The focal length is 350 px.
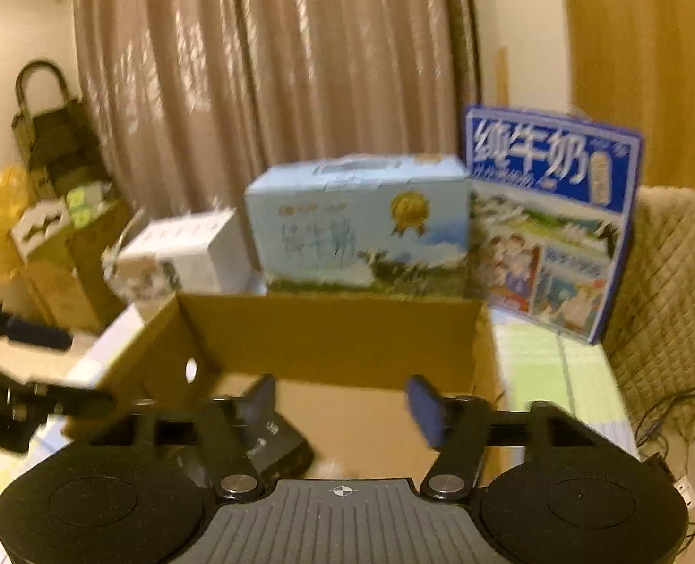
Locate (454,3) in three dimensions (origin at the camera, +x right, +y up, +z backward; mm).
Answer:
(371, 968, -899)

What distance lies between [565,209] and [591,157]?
0.073 metres

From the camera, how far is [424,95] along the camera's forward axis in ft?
3.669

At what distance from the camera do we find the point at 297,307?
343mm

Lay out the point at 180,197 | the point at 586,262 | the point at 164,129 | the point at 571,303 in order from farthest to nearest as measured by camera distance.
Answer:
the point at 180,197, the point at 164,129, the point at 571,303, the point at 586,262

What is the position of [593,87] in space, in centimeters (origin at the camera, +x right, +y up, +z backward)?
(34.8, 28.0, -35.3)

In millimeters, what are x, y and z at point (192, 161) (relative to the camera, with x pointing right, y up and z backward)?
(-703, 556, -1443)

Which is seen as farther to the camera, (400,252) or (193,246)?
(193,246)

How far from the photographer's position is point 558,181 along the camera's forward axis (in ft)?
1.130

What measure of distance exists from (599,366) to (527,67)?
540 mm

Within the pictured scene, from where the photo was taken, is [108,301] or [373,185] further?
[108,301]

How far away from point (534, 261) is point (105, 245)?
1281mm

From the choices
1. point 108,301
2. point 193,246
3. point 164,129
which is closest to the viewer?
point 193,246

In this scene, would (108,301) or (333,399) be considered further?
(108,301)

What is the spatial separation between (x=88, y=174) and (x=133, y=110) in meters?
0.457

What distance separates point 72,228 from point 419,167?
1422 millimetres

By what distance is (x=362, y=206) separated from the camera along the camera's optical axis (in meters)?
0.410

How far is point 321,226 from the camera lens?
431 mm

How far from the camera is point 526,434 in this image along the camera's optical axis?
0.244 ft

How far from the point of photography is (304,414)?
37.2 centimetres

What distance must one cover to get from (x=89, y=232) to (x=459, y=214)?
3.854 ft

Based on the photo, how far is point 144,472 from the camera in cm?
5.2

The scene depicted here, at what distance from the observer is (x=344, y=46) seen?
1.114 m
